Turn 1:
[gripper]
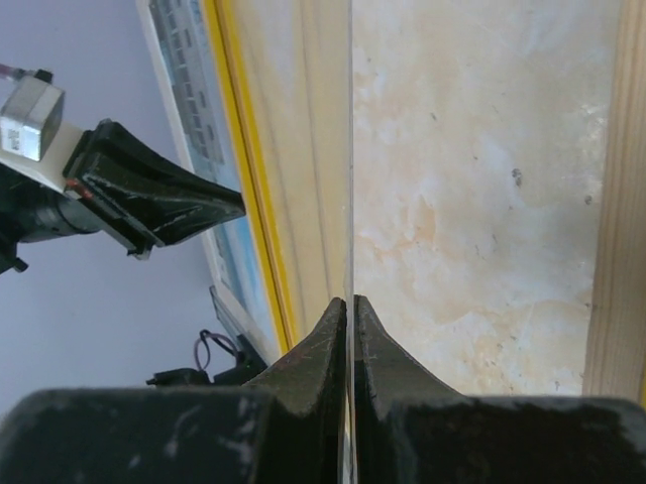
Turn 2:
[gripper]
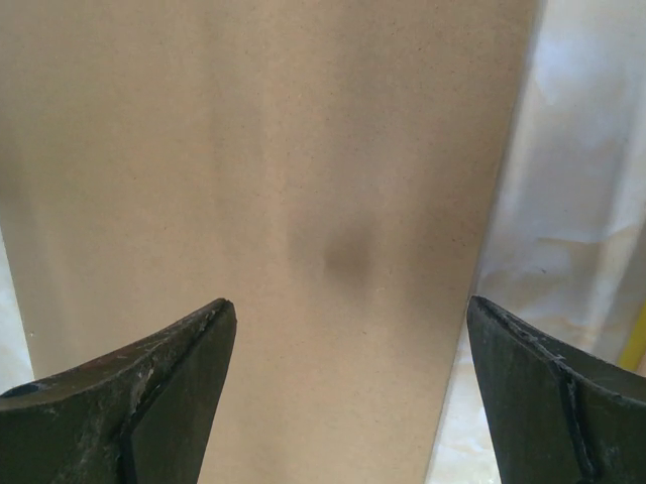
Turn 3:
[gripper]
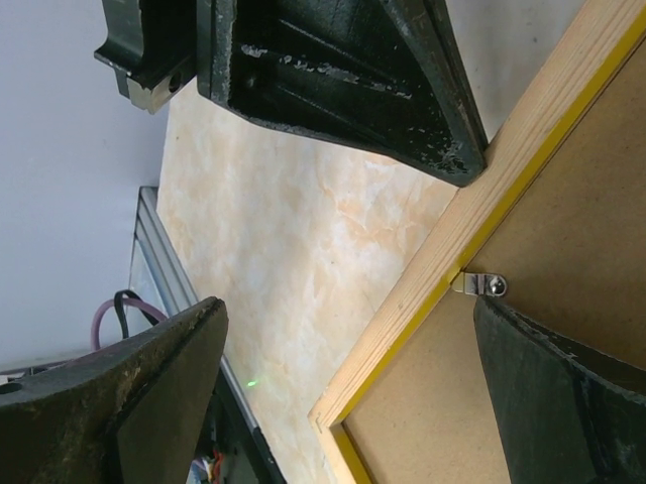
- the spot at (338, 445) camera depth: 209 mm
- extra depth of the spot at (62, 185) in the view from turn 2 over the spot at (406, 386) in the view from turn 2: 84 mm
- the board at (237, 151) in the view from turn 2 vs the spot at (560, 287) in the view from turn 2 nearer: The spot at (560, 287) in the view from turn 2
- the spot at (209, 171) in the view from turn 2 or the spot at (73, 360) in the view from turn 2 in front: The spot at (209, 171) in the view from turn 2
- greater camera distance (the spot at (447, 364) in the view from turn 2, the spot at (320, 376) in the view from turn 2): The spot at (320, 376) in the view from turn 2
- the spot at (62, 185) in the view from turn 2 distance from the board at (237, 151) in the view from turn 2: 134 mm
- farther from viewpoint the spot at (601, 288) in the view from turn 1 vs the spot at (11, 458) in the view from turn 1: The spot at (601, 288) in the view from turn 1
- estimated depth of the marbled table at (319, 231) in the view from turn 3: 248 mm
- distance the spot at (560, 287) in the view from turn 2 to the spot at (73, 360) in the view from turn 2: 316 mm
